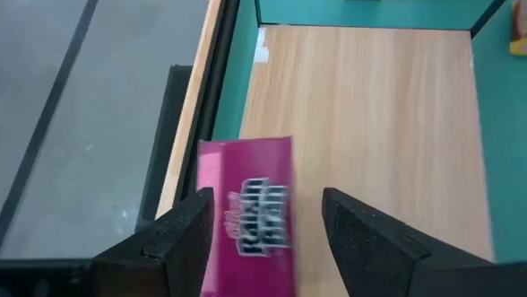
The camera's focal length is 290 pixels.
1. Is the pink Raisin Bran box at x=245, y=167 less than 30 mm away from the gripper tips or not?
Yep
